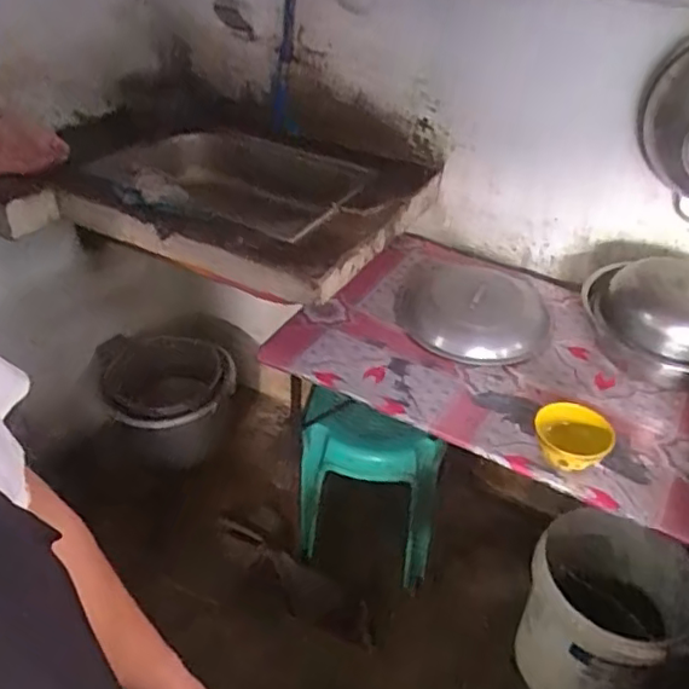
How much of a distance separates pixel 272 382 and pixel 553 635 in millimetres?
1069

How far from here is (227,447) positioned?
191.5cm

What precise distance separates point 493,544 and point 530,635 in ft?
2.368

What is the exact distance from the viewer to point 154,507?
1.771 meters

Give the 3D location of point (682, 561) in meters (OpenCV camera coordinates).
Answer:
(0.689, 0.443, 1.402)

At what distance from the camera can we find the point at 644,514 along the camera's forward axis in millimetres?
986

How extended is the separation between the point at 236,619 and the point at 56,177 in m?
1.098

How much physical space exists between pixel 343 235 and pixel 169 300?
0.823 meters

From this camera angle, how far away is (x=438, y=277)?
1415 millimetres

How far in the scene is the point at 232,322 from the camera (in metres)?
2.015

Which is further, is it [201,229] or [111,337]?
[111,337]

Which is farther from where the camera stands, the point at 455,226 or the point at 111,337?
the point at 111,337

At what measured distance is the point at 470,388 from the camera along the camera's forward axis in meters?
1.196

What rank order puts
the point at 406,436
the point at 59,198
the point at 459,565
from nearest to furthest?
the point at 59,198 → the point at 406,436 → the point at 459,565

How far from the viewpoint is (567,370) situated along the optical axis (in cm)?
126.0

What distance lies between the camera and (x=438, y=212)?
148.0cm

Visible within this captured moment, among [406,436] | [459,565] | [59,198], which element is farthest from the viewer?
[459,565]

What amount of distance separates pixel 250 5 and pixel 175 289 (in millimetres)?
814

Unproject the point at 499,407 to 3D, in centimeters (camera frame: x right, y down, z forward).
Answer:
(26.5, 10.8, 117.3)

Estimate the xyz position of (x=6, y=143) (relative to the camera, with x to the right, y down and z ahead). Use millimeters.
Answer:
(-680, -405, 1384)

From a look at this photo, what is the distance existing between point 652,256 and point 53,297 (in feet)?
4.572

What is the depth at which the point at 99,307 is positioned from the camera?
5.874 ft

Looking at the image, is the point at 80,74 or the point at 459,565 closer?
the point at 80,74
